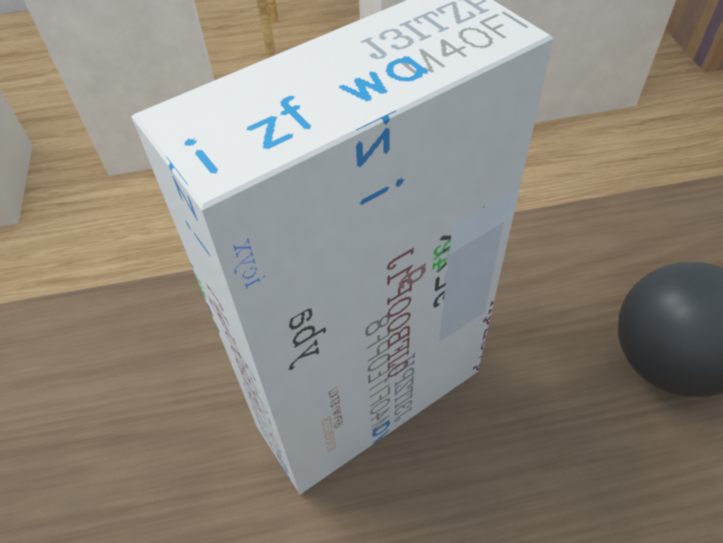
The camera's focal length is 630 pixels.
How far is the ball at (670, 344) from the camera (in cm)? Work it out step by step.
Physical size ≈ 5.3 cm
Opposite edges: (670, 264), (670, 393)
Apparent size = 393 - 264 = 129 px
Distance = focal length × physical size / apparent size = 630 × 5.3 / 129 = 25.9 cm
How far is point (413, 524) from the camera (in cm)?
25.0
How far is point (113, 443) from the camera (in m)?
0.28
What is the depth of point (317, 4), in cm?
216.6
